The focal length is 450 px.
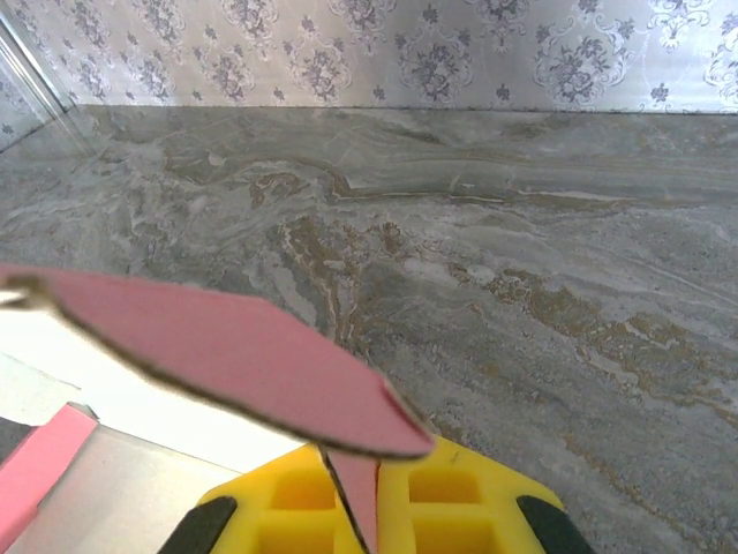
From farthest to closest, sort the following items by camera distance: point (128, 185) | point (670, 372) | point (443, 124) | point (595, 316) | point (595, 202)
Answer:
point (128, 185)
point (443, 124)
point (595, 202)
point (595, 316)
point (670, 372)

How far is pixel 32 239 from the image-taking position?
1.296 ft

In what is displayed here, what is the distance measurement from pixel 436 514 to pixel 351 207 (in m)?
0.290

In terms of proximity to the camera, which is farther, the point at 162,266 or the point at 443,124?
the point at 443,124

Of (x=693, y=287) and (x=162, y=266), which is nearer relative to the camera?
(x=693, y=287)

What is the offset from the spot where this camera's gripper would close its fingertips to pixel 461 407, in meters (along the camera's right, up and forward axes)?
(0.042, -0.026, 0.118)

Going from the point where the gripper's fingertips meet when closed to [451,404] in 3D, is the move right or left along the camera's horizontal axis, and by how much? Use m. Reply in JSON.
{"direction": "right", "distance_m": 0.037}

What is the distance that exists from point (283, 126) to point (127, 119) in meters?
0.238

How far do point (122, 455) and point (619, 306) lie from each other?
0.872ft

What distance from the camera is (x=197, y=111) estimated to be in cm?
52.5

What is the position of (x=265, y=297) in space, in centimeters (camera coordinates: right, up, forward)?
(-6.7, -1.3, 28.7)

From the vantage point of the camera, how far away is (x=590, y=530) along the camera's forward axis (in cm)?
16.7

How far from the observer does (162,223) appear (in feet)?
1.219

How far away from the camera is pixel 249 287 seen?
0.973 ft

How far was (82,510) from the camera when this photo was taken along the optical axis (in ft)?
0.693

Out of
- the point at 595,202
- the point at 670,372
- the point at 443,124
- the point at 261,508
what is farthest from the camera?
the point at 443,124

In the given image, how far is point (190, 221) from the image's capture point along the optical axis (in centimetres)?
36.6

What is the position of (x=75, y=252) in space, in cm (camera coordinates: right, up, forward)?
(-24.3, 2.1, 36.8)

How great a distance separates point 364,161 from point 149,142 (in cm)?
26.7

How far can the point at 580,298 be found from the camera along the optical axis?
240 mm

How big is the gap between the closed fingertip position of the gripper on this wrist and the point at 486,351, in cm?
14.8

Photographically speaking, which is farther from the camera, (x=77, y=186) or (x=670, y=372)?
(x=77, y=186)

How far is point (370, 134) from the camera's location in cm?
40.6

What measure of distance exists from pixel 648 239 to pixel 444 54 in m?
0.228

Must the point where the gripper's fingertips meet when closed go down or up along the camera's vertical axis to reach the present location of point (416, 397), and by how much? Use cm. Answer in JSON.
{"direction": "down", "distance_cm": 2.3}

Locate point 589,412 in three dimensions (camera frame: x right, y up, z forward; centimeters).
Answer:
(9.7, -6.0, 19.8)

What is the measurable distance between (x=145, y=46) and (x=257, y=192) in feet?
0.902
